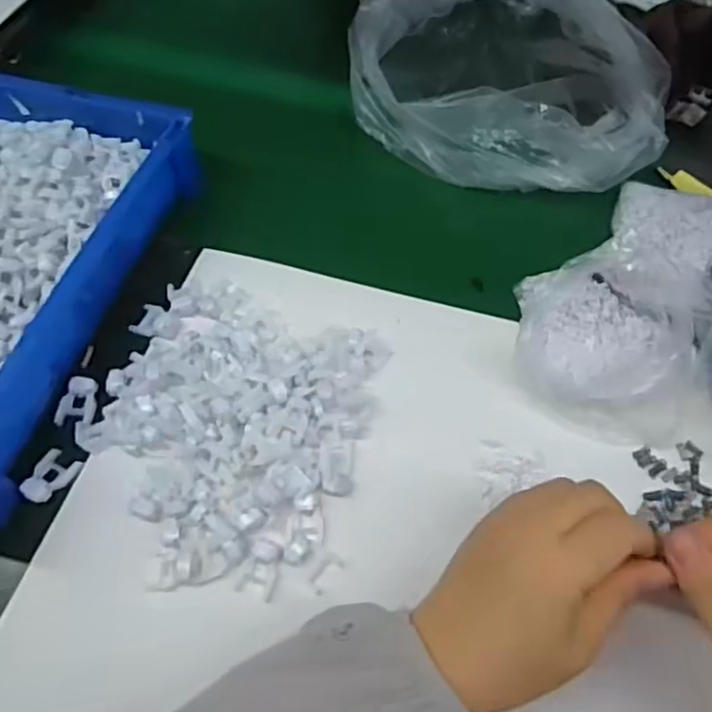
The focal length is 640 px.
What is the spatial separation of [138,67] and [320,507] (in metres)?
0.56

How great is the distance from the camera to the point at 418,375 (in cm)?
43.3

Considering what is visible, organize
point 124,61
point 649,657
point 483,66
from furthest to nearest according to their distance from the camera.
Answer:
point 124,61 → point 483,66 → point 649,657

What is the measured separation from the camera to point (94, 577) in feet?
1.32

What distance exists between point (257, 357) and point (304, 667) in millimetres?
188

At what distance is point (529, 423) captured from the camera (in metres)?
0.41

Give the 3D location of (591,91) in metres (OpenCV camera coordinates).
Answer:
(0.197, -0.221, 0.489)

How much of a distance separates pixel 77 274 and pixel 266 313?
118 millimetres

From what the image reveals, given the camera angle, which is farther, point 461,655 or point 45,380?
point 45,380

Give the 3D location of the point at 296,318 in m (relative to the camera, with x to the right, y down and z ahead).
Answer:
(-0.040, -0.028, 0.450)

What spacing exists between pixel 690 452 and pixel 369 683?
239 millimetres

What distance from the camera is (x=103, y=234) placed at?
1.409 feet

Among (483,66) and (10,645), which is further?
(483,66)

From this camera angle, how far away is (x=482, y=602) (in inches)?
11.43

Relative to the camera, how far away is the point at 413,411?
0.43m

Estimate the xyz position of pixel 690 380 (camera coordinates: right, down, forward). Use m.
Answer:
(0.213, 0.016, 0.387)

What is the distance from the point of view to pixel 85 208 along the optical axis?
0.45 metres

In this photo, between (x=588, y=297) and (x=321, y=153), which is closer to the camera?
(x=588, y=297)

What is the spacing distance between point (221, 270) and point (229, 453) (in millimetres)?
143

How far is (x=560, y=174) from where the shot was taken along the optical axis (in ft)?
1.54

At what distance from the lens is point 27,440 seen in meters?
0.42

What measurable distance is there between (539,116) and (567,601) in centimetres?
32.9

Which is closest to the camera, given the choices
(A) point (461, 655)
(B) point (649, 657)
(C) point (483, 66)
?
(A) point (461, 655)
